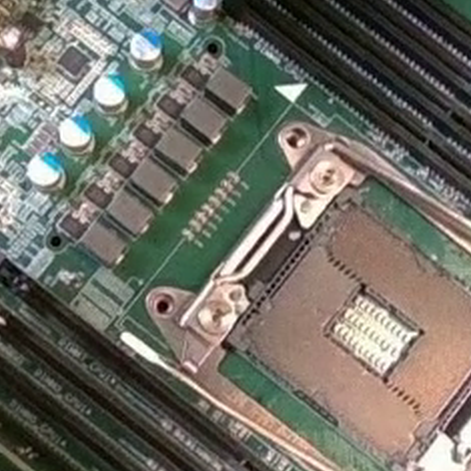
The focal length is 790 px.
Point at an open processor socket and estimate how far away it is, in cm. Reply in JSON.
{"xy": [369, 327], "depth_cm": 20.6}
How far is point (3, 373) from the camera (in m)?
0.20
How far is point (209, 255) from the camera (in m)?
0.21
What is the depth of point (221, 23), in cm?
21.0
